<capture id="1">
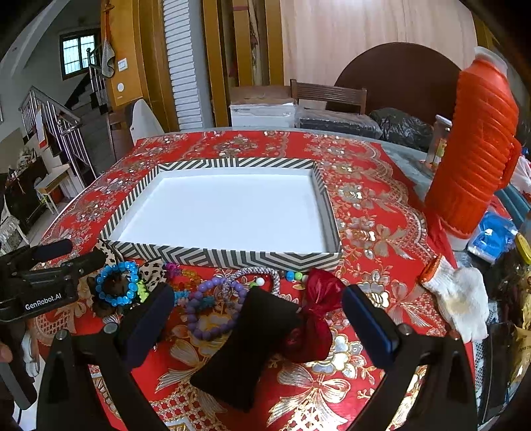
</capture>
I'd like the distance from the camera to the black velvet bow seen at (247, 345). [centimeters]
14.6 cm
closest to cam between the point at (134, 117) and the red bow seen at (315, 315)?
The red bow seen at (315, 315)
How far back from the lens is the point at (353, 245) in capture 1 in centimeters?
25.2 cm
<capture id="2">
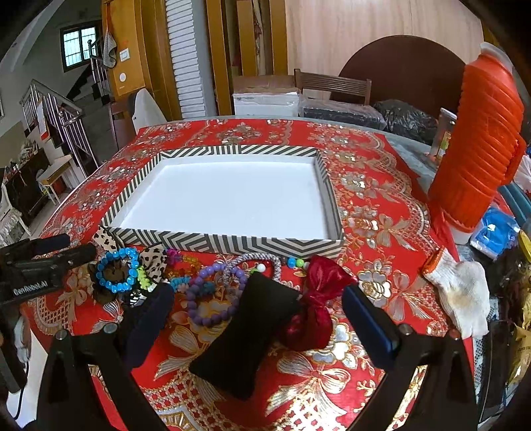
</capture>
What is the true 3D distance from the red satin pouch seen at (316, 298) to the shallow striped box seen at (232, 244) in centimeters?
10.3 cm
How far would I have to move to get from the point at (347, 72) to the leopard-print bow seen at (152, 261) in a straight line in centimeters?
125.4 cm
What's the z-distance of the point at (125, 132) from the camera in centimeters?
108.9 cm
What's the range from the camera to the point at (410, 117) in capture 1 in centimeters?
60.8 cm
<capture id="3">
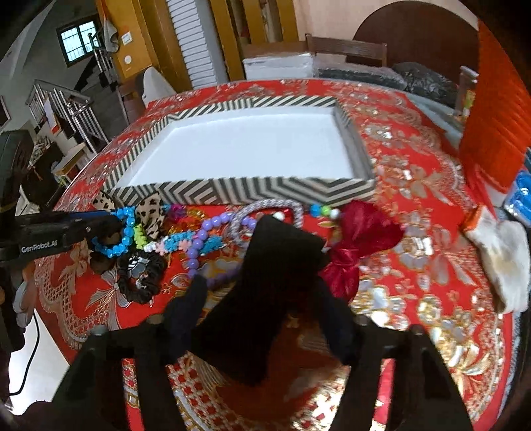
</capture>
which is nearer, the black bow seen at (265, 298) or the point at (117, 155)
The black bow seen at (265, 298)
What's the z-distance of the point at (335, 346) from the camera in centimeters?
6.6 cm
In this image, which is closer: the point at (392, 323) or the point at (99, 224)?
The point at (392, 323)
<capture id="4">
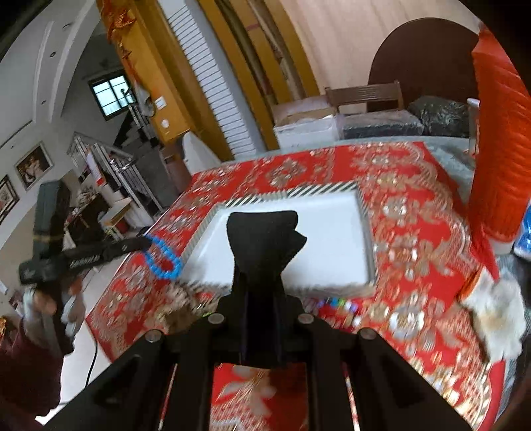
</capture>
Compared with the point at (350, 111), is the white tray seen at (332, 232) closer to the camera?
Yes
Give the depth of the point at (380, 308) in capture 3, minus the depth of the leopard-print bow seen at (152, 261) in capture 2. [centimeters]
-7.5 cm
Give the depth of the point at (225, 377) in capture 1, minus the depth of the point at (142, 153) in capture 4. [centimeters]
-298.4 cm
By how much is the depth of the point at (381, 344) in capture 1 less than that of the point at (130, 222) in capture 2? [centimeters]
22.6 cm
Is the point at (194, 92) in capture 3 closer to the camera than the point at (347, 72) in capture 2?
Yes
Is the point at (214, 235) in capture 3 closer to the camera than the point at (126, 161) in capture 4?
Yes
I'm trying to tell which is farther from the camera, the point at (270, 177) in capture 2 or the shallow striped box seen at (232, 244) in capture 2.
The point at (270, 177) in capture 2
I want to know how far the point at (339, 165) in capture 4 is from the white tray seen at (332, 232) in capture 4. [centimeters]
25.8 cm
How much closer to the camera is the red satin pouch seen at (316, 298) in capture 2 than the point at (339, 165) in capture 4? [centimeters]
32.9 cm
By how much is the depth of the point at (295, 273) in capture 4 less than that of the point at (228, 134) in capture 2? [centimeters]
22.1 cm
